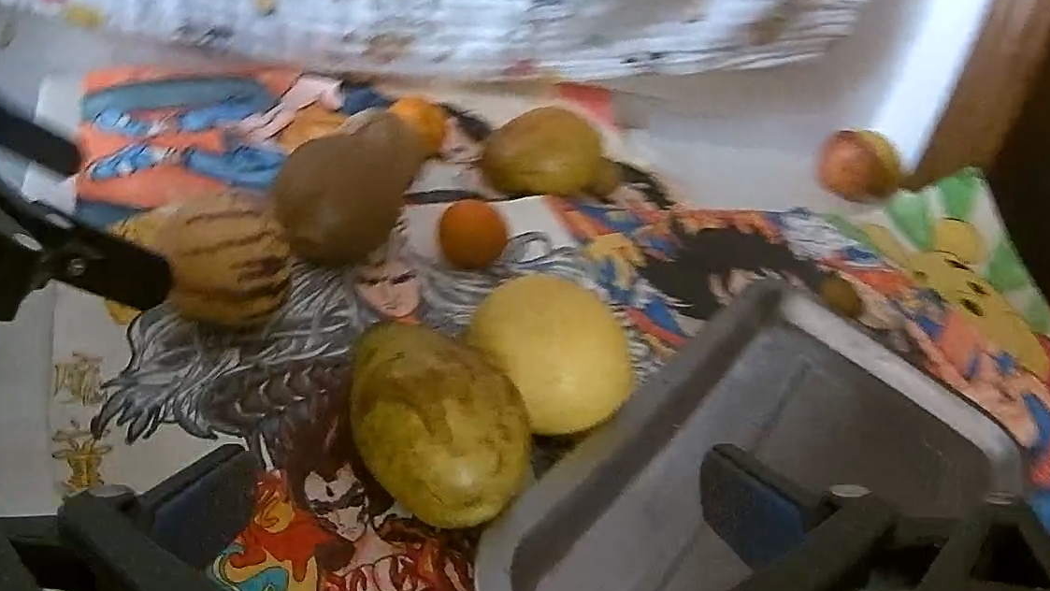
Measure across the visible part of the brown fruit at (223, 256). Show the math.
Actual size ≈ 4.8 cm
Endpoints: (206, 196), (243, 327)
Size in pixels = √((243 − 206)² + (327 − 196)²) = 136 px
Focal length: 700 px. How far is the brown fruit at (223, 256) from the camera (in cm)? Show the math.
Depth = focal length × actual size / size in pixels = 700 × 4.8 / 136 = 24.7 cm
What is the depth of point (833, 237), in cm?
48.2
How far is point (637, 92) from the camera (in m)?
0.537
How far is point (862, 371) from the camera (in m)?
0.349
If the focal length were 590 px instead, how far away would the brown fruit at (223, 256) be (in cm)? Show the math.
Depth = focal length × actual size / size in pixels = 590 × 4.8 / 136 = 20.8 cm
